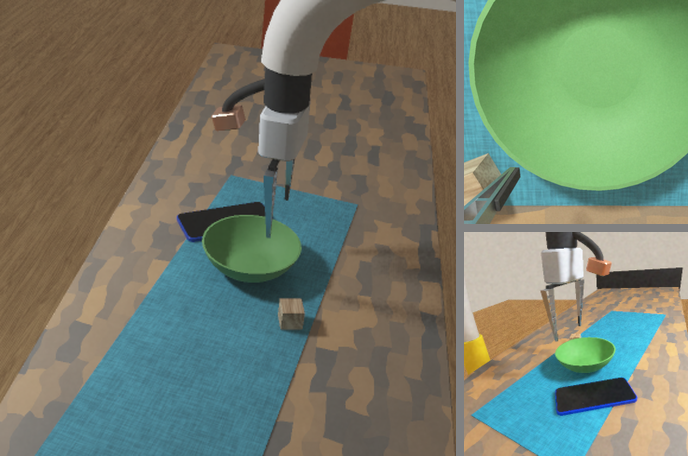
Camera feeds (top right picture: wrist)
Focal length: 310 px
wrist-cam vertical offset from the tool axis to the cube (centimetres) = 4 down
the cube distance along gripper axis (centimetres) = 6
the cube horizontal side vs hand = left
